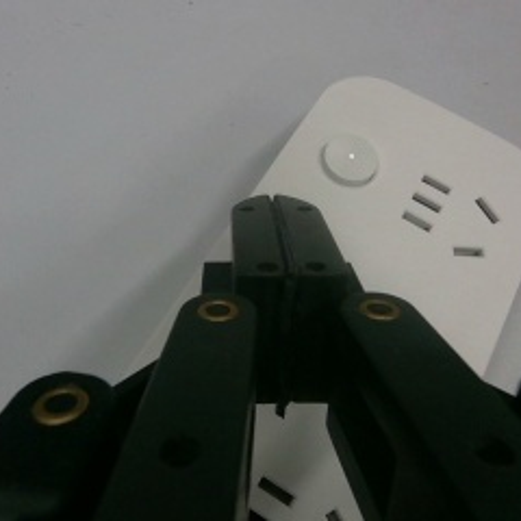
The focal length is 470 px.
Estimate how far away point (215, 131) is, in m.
0.165
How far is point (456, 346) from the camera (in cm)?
10.9
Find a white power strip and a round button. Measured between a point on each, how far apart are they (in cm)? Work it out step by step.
White power strip: pixel (426, 189), depth ≈ 12.5 cm
Round button: pixel (350, 155), depth ≈ 12.5 cm
Gap across the image ≈ 2.2 cm
Depth gap = 12.5 - 12.5 = 0.0 cm
Distance = sqrt(gap across the image^2 + depth gap^2) = sqrt(2.2^2 + 0.0^2) = 2.2 cm
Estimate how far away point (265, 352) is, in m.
0.084
